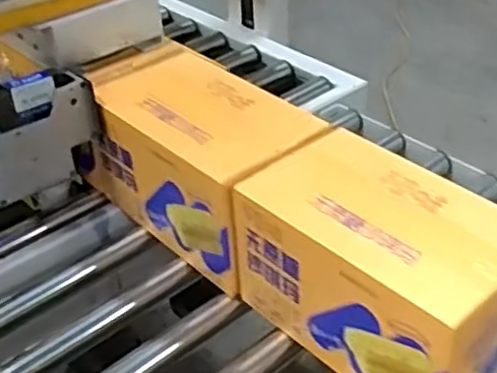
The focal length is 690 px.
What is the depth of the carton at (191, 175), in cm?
70.2
